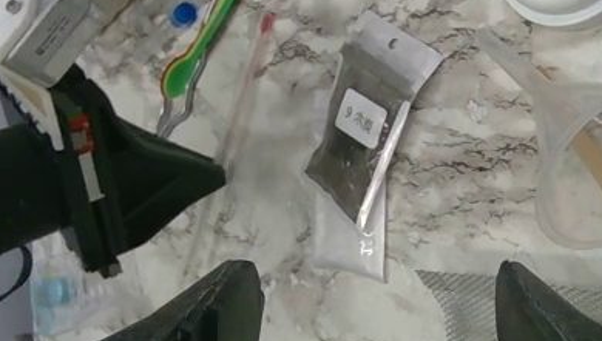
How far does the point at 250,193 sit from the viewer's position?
0.423 metres

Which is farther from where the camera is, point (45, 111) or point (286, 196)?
point (286, 196)

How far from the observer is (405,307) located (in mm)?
317

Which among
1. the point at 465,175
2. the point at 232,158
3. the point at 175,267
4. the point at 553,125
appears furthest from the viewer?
the point at 175,267

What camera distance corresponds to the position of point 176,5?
0.489 metres

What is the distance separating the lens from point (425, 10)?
302 millimetres

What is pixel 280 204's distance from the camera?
39.7cm

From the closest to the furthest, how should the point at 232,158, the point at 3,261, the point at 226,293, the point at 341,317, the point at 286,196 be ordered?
the point at 226,293, the point at 341,317, the point at 286,196, the point at 232,158, the point at 3,261

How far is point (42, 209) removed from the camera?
13.30 inches

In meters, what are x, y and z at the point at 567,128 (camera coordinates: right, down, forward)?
(0.097, -0.015, 0.233)

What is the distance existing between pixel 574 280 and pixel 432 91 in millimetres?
106

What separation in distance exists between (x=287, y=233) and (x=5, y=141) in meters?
0.150

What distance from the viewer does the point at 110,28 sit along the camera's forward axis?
587 millimetres

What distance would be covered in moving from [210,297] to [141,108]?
0.443 metres

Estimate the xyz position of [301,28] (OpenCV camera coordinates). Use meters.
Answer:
(0.002, -0.078, 0.377)

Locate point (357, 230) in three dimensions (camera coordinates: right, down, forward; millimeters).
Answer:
(29, 30, 333)

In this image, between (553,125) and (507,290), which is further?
(553,125)

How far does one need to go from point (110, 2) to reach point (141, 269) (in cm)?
20.8

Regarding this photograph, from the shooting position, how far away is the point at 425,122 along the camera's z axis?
30.3 cm

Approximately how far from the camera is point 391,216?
32.3cm

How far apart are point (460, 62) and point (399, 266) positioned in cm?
10.1

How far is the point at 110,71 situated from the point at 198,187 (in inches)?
8.72

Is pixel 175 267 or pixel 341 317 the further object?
pixel 175 267
